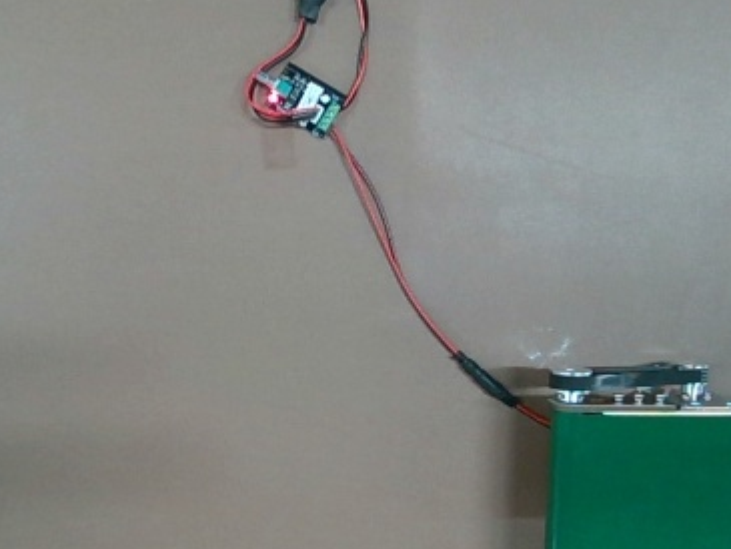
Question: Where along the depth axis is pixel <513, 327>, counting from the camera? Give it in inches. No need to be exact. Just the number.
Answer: 24

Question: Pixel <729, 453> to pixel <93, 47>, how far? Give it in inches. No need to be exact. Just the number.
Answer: 21

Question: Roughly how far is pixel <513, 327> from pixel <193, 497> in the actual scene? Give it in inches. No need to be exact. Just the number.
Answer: 11

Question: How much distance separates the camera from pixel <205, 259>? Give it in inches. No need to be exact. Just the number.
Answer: 22

